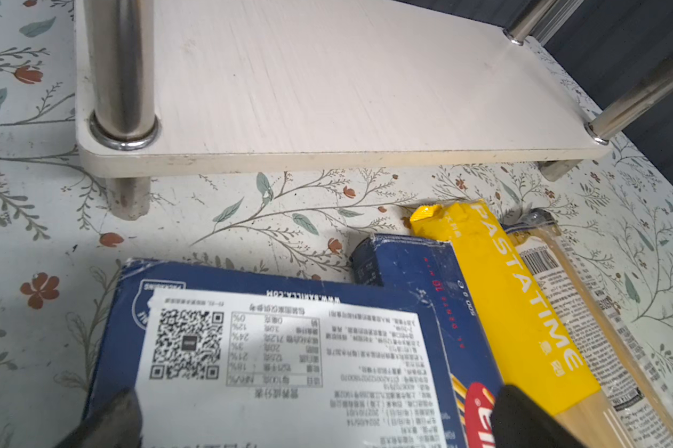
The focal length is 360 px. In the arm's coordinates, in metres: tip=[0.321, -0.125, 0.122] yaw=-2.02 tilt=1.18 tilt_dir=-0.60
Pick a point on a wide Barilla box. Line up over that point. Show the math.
Wide Barilla box: pixel (289, 380)
Spot straight below the gripper: (278, 432)
Gap right in the picture ≈ 0.004 m
Gap up in the picture ≈ 0.015 m
Picture right, in the arm's axes = (cos(yaw), sin(yaw)) = (cos(-2.02), sin(-2.02)) = (-0.434, -0.901)
Picture up, in the arm's axes = (-sin(yaw), cos(yaw)) = (0.901, -0.434)
Move = gap right × picture right + gap up × picture up = 0.004 × (-0.434, -0.901) + 0.015 × (0.901, -0.434) = (0.012, -0.010) m
New position = tip + move = (0.321, -0.125) + (0.012, -0.010) = (0.333, -0.135) m
Length of the move = √(0.012² + (-0.010)²) = 0.016 m
Lined up to begin with (within 0.02 m)? 0.016 < 0.02, so yes
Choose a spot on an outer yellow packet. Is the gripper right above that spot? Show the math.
Outer yellow packet: pixel (542, 364)
Spot straight below the gripper: (278, 432)
Gap right in the picture ≈ 0.193 m
Gap up in the picture ≈ 0.051 m
Picture right, in the arm's axes = (cos(yaw), sin(yaw)) = (cos(-2.02), sin(-2.02)) = (-0.434, -0.901)
Picture up, in the arm's axes = (-sin(yaw), cos(yaw)) = (0.901, -0.434)
Move = gap right × picture right + gap up × picture up = 0.193 × (-0.434, -0.901) + 0.051 × (0.901, -0.434) = (-0.038, -0.196) m
New position = tip + move = (0.321, -0.125) + (-0.038, -0.196) = (0.283, -0.321) m
Length of the move = √((-0.038)² + (-0.196)²) = 0.200 m
Lined up (within 0.02 m)? 0.200 ≥ 0.02, so no
